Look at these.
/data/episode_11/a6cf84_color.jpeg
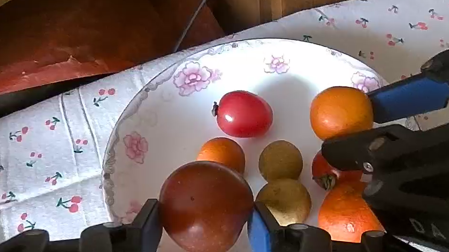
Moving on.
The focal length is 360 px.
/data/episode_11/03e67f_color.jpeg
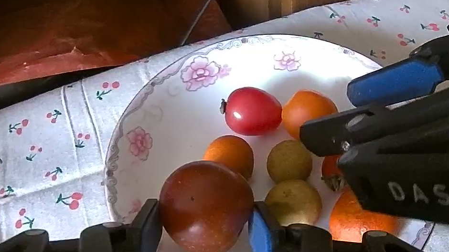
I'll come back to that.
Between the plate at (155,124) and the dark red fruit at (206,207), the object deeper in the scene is the plate.
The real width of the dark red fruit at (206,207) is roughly 1.5in.
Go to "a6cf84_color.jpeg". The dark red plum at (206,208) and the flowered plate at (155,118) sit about 4.2in from each other.
